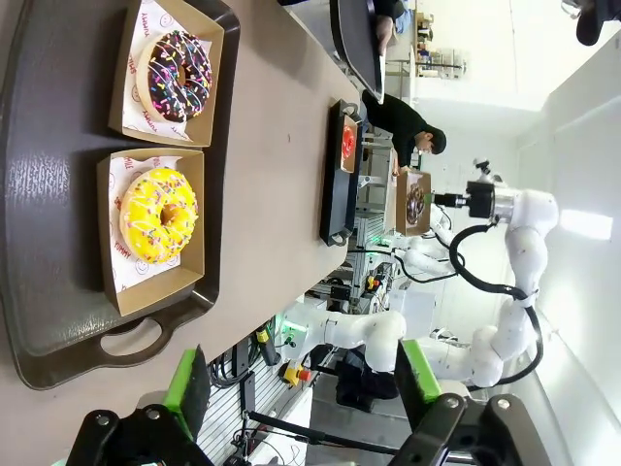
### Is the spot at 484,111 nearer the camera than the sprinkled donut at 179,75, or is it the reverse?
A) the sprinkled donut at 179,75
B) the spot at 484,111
A

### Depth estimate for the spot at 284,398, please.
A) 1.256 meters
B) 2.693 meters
A

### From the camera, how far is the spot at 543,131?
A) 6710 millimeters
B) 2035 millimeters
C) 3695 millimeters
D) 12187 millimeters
C

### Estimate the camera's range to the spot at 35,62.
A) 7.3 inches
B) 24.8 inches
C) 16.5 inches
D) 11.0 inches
A

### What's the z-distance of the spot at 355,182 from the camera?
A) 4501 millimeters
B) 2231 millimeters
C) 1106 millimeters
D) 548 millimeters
C

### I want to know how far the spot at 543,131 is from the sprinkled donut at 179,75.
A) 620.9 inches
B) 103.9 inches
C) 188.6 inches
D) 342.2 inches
C

